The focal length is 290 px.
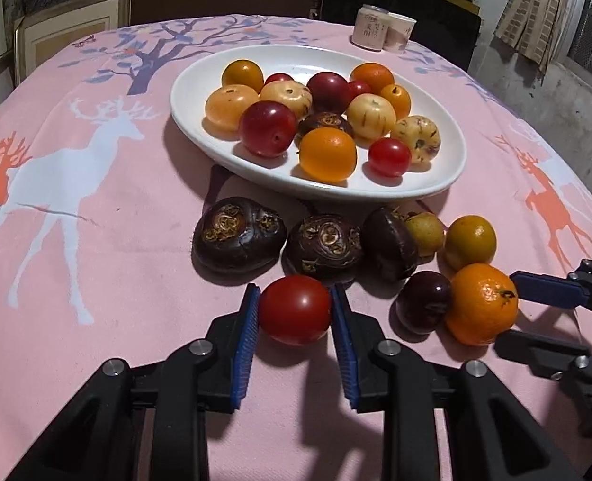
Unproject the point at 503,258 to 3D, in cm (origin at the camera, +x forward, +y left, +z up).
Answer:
(18.3, -15.9, -1.7)

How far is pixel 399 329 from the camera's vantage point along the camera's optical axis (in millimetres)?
142

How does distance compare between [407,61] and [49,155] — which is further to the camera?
[407,61]

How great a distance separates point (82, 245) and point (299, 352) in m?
0.135

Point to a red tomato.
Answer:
[294, 310]

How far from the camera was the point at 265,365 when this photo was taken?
0.404 feet

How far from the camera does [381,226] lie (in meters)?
0.141

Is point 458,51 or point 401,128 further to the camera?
point 458,51

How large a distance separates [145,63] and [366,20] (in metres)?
0.406

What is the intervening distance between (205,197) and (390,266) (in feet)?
0.383

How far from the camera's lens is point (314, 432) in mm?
106

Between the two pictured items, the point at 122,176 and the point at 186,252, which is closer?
the point at 186,252

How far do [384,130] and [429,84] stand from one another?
0.289 meters

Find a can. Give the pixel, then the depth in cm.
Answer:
(369, 28), 43.7 cm

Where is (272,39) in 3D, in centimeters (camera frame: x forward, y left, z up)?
(41.3, 4.0, 34.4)

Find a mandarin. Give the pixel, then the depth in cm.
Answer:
(481, 304), 12.1 cm

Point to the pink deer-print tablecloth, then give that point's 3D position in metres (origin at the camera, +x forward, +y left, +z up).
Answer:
(61, 241), at (0.135, 0.142, -0.003)

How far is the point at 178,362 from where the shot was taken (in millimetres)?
73

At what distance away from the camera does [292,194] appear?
160mm

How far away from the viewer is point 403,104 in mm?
230

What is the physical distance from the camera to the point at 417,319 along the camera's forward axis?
0.129 meters
